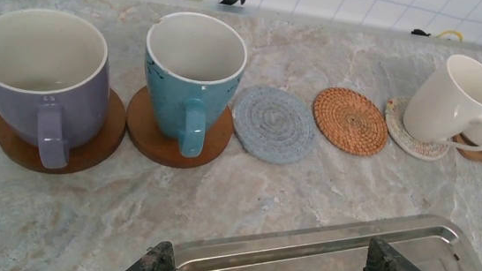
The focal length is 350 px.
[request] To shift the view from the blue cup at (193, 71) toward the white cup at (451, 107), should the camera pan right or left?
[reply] right
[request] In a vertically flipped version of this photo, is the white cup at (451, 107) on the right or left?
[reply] right
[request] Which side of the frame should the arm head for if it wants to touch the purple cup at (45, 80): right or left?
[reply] left
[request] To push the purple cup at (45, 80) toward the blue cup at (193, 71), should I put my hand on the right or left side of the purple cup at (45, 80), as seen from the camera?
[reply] left
